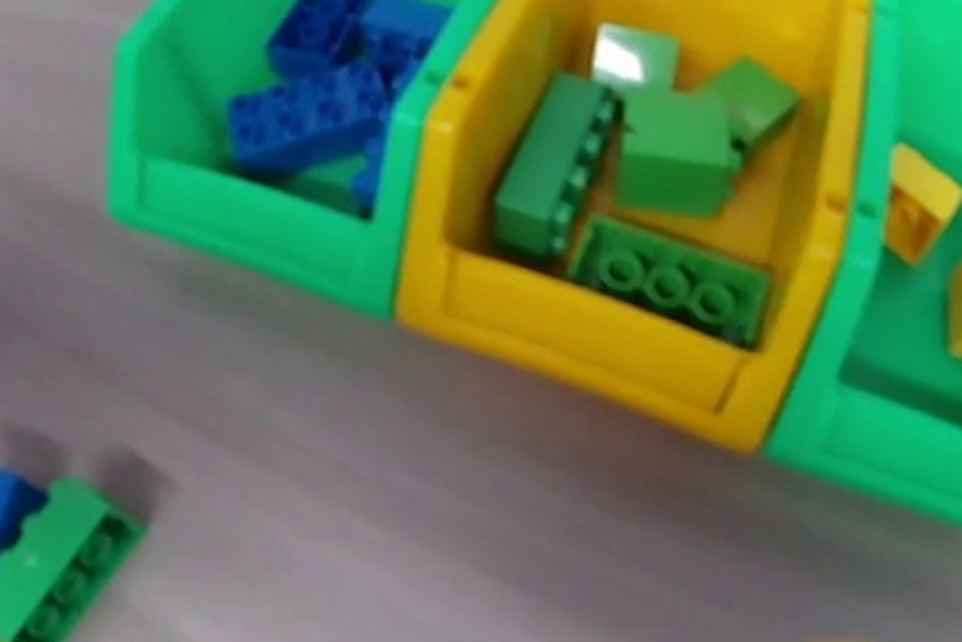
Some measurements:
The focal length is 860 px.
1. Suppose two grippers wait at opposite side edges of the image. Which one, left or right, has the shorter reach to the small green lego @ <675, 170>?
right
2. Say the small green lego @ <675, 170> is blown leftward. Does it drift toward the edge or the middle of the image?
the middle
